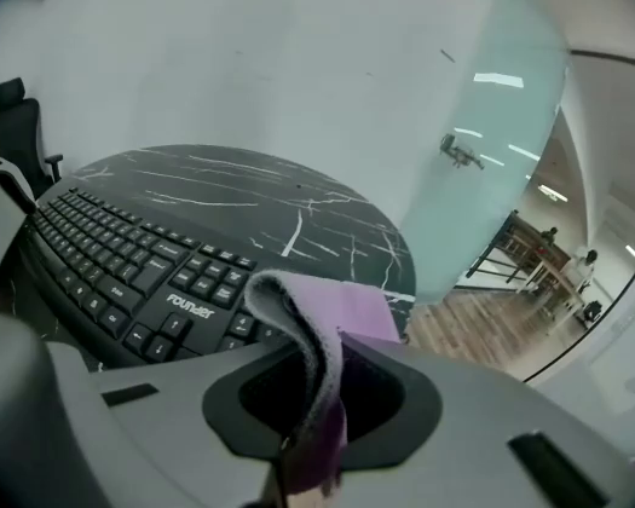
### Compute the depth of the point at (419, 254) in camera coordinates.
93.0 centimetres

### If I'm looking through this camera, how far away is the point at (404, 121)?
60.9 centimetres

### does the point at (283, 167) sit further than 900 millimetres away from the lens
Nope

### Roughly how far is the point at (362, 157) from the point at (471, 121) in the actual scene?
61.1 centimetres

